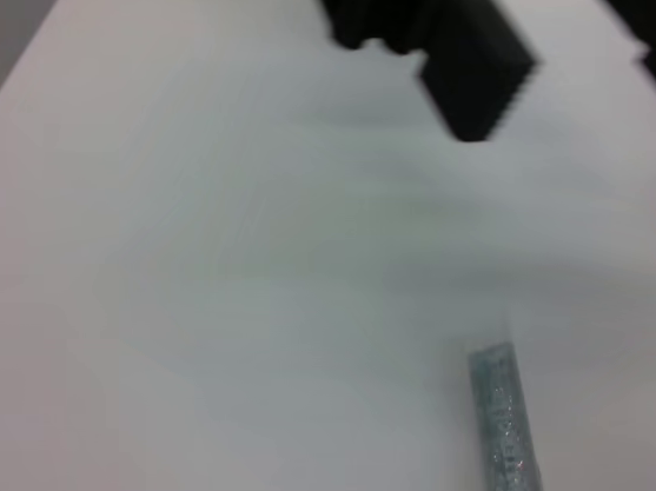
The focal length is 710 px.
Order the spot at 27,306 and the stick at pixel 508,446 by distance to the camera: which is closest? stick at pixel 508,446
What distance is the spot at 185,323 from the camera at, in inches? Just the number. 9.8
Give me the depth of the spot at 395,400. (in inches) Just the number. 9.1
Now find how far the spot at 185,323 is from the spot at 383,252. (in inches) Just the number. 3.1
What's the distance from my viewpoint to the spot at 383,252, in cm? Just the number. 27.4
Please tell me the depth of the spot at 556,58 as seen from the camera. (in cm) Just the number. 36.6
